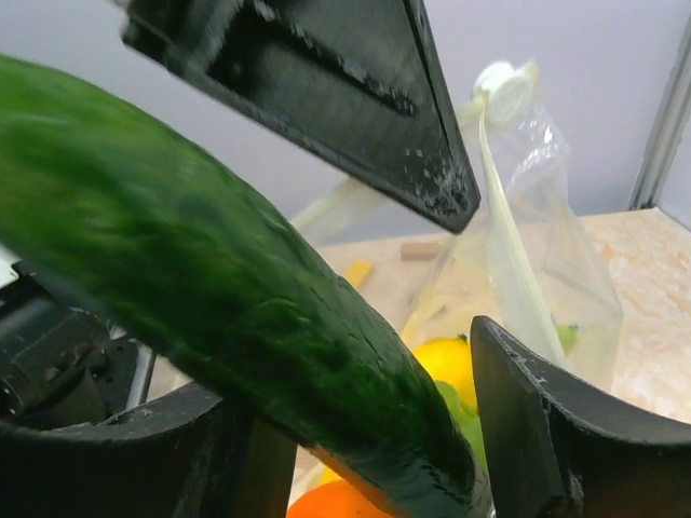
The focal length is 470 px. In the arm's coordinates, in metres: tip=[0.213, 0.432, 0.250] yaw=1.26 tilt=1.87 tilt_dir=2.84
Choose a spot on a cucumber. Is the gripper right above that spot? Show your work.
Cucumber: pixel (132, 218)
Spot straight below the gripper: (391, 326)
Error right in the image ≈ -0.033 m
Error up in the image ≈ -0.064 m, after correcting for the viewing angle (in raw pixels, the point is above the landing spot)
Image right, in the arm's axes = (cos(yaw), sin(yaw)) = (cos(1.26), sin(1.26)) = (0.306, 0.952)
Image up, in the arm's axes = (-sin(yaw), cos(yaw)) = (-0.952, 0.306)
Move = error right · image right + error up · image up = -0.033 · (0.306, 0.952) + (-0.064) · (-0.952, 0.306) = (0.051, -0.051) m
New position = tip + move = (0.213, 0.432) + (0.051, -0.051) = (0.264, 0.381) m
Length of the move = √(0.051² + (-0.051)²) = 0.072 m
Lined up (within 0.02 m)? 0.072 ≥ 0.02, so no
